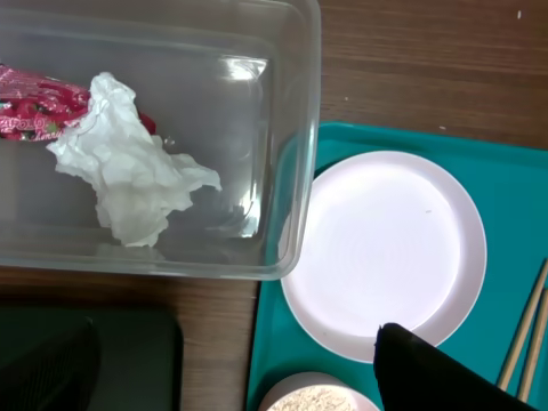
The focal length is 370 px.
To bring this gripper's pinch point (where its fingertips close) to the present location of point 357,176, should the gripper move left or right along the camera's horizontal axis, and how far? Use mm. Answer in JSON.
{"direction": "right", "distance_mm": 83}

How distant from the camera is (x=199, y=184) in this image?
0.981 feet

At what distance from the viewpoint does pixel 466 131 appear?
1.192ft

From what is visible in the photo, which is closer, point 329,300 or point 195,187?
point 195,187

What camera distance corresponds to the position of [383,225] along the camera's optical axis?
350 mm

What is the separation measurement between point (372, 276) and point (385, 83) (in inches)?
6.95

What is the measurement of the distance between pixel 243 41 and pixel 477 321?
1.111 feet

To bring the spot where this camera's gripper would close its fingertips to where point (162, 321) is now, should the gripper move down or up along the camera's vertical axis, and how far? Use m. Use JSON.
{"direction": "down", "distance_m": 0.069}

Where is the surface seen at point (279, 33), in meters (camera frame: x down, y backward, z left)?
(-0.126, -0.274, -0.003)

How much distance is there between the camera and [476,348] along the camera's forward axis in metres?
0.373

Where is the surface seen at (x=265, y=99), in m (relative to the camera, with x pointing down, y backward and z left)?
(-0.093, -0.327, 0.008)

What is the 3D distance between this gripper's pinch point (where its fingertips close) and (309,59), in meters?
0.184

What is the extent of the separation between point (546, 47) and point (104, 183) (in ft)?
1.377

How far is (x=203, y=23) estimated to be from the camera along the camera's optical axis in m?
0.292

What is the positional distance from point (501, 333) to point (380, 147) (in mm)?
217

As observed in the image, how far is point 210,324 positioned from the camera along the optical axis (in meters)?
0.332

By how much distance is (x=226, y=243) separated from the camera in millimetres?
327

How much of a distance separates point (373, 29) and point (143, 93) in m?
0.214

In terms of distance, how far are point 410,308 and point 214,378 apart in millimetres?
193

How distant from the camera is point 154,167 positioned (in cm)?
27.4

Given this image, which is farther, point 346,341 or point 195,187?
point 346,341

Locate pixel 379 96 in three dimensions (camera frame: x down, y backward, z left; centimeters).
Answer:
(-9.9, -34.8, -9.5)

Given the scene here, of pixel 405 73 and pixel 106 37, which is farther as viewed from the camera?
pixel 405 73

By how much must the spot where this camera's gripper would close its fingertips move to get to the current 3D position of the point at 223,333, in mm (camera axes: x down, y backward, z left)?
(83, -239, 37)

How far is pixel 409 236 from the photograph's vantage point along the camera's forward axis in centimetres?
35.4
